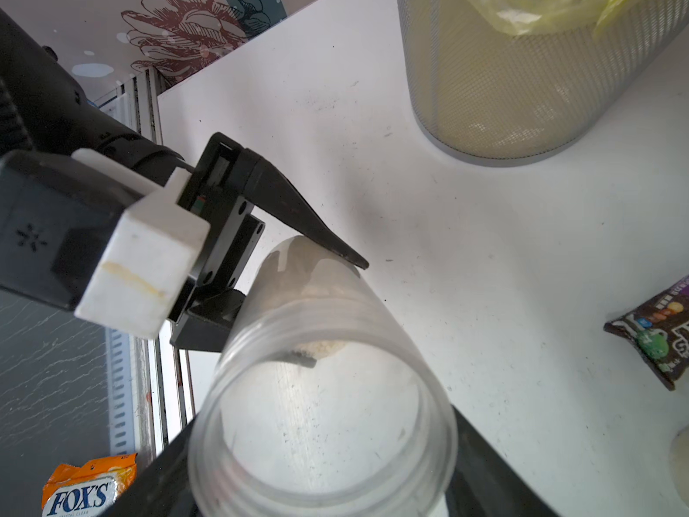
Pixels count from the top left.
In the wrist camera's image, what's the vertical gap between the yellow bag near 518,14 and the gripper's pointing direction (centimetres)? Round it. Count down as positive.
-12

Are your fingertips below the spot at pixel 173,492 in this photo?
no

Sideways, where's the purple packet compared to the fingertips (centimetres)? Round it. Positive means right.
+27

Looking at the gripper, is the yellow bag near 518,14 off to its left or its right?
right

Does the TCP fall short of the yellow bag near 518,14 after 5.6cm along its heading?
yes

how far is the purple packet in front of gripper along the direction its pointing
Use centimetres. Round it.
13

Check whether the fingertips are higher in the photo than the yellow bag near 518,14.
no

